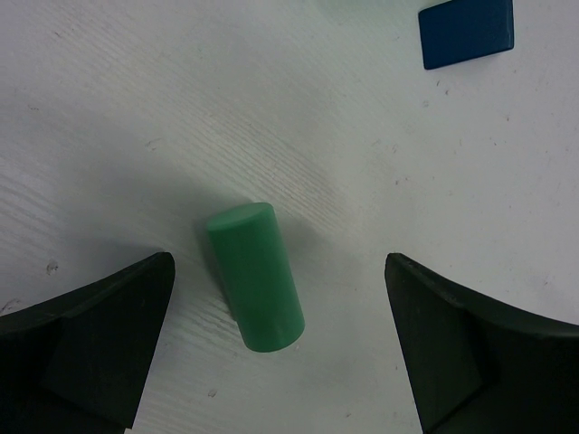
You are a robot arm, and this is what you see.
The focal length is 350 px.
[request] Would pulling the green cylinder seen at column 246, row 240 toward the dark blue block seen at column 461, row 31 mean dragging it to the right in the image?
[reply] Yes
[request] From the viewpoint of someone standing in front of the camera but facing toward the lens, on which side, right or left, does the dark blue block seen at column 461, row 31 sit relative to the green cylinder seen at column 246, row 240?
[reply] Left
